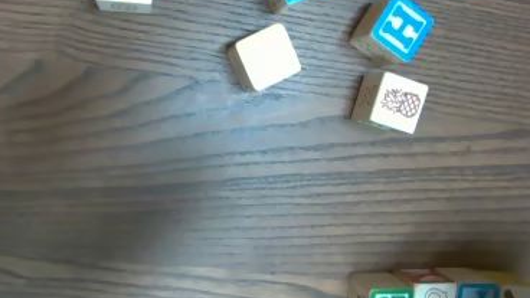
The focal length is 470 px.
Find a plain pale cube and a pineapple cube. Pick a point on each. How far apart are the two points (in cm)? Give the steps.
Plain pale cube: pixel (264, 57), depth ≈ 26.4 cm
Pineapple cube: pixel (390, 99), depth ≈ 27.9 cm
Gap across the image ≈ 8.0 cm
Depth gap = 27.9 - 26.4 = 1.5 cm
Distance = √(gap across the image² + depth gap²) = √(8.0² + 1.5²) = 8.1 cm
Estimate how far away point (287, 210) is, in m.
0.311
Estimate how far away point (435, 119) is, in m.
0.317
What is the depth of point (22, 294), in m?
0.293
